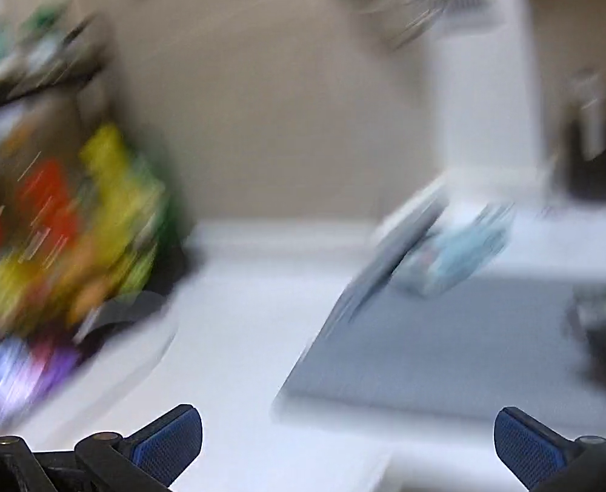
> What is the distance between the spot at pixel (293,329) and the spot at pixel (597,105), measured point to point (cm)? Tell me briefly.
Somewhere around 49.2 centimeters.
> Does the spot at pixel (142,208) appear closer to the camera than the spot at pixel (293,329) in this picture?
no
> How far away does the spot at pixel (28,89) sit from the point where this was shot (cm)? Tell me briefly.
51.5 centimeters from the camera.
